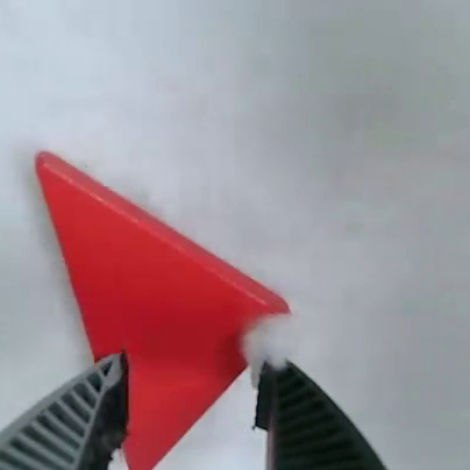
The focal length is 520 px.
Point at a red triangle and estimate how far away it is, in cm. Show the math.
Pixel: (157, 299)
Edges: (83, 319), (236, 270)
Apparent span = √((236 - 83)² + (319 - 270)²) = 161 px
Actual span ≈ 3.8 cm
Depth = focal length × actual span / apparent span = 520 × 3.8 / 161 = 12.3 cm
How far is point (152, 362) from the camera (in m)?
0.13
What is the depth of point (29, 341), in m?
0.14
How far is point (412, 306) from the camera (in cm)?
13.4
